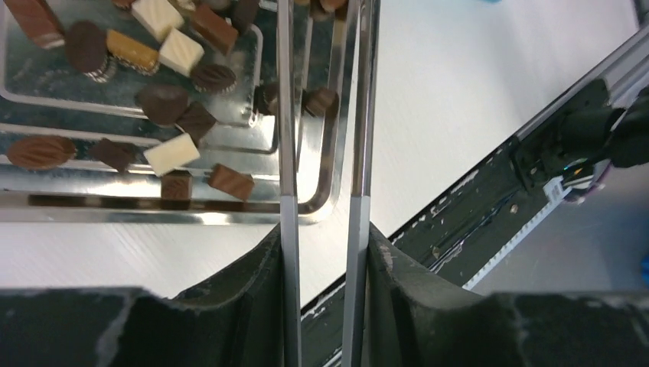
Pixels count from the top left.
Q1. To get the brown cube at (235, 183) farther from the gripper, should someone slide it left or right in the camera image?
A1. left

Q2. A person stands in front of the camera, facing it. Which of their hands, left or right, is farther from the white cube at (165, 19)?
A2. left

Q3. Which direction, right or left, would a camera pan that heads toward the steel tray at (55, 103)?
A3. left

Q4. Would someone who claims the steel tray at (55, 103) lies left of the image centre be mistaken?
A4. no

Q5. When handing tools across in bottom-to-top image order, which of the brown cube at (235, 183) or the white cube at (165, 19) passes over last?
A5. the white cube

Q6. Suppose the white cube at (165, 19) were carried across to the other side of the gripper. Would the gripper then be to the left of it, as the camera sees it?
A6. yes

